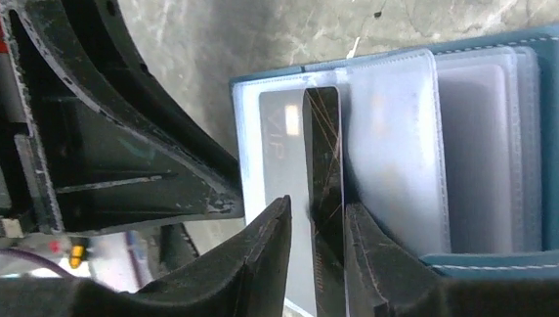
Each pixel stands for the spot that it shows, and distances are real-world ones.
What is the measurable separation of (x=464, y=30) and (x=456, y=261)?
2.36 inches

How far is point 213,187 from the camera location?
0.200 meters

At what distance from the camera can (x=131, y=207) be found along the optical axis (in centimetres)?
20.6

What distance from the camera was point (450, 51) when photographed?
0.348 feet

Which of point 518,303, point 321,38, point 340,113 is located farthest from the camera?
point 321,38

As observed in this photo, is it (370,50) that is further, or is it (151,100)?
(151,100)

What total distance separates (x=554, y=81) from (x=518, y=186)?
24 mm

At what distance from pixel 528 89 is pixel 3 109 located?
7.52 inches

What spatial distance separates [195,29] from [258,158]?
0.386 ft

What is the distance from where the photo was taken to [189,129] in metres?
0.217

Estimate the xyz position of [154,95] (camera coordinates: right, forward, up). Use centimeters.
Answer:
(-6.0, 21.5, 3.1)

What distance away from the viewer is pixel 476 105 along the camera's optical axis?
3.73 inches

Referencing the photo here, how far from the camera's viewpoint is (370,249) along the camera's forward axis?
95 mm

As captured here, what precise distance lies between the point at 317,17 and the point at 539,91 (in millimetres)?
92

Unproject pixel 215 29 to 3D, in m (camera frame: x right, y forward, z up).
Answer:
(-0.034, 0.237, 0.070)

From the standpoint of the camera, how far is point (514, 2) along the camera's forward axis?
0.094m

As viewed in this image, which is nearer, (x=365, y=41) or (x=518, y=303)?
(x=518, y=303)

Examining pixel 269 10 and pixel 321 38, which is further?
pixel 269 10

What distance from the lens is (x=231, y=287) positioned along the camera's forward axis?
74 millimetres

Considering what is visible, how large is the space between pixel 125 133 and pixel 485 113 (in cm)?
14.9

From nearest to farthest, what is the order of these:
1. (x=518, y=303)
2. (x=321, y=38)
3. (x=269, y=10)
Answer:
1. (x=518, y=303)
2. (x=321, y=38)
3. (x=269, y=10)

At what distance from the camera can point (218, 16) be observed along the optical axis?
9.11 inches

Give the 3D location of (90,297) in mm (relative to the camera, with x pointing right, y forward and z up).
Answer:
(-15, 36, -11)
